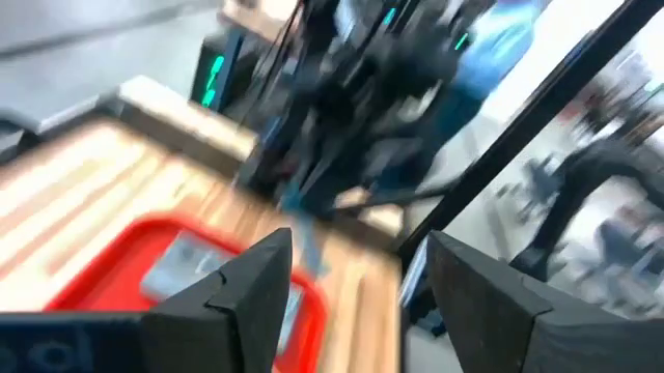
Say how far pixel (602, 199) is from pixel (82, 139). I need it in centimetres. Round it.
472 centimetres.
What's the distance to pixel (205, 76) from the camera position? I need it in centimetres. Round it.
212 centimetres.
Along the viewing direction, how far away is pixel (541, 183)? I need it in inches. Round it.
145 inches.
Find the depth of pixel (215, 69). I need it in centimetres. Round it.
208 centimetres.
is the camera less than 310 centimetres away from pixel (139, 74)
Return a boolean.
True
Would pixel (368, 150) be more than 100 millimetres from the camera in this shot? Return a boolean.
True
